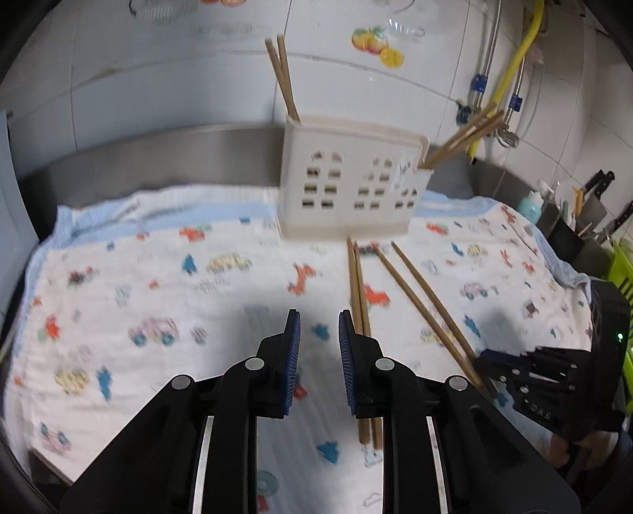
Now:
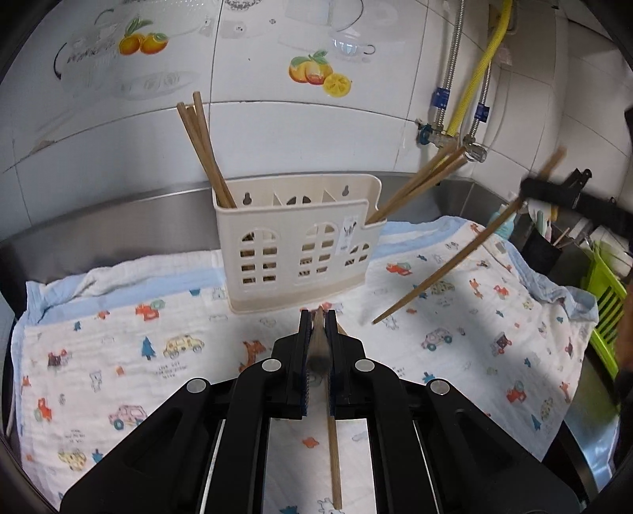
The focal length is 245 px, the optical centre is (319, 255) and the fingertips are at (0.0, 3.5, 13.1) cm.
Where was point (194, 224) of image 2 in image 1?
[251, 161]
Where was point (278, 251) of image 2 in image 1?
[341, 175]
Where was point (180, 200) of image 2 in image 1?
[241, 136]
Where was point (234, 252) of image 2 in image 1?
[300, 170]
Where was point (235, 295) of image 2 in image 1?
[292, 219]
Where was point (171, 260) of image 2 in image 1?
[223, 191]
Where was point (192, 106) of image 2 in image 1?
[276, 44]
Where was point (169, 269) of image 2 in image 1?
[221, 198]
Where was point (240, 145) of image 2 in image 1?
[302, 94]
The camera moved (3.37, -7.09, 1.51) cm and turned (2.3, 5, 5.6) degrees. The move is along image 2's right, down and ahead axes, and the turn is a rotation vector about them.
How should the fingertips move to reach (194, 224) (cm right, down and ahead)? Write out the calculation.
Match in image 1: (251, 161)
Lens distortion: too large to triangulate
Depth by eye ≈ 30.0 cm
Right of the camera ≈ -16.9 cm
Down from the camera ≈ -4.2 cm
Offset = (right, down, depth) - fingertips = (-16.9, -4.2, 30.0) - (0.0, 3.5, 13.1) = (-16.9, -7.7, 16.9) cm
Between the fingers? no
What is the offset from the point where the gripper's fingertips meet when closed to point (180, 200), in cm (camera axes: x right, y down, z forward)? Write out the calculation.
Match in image 1: (241, 136)
Lens distortion: too large to triangulate
Depth by eye ≈ 27.0 cm
Right of the camera ≈ -17.6 cm
Down from the camera ≈ -7.1 cm
Offset = (right, down, depth) - fingertips = (-17.6, -7.1, 27.0) - (0.0, 3.5, 13.1) = (-17.6, -10.6, 13.9) cm
Between the fingers? no
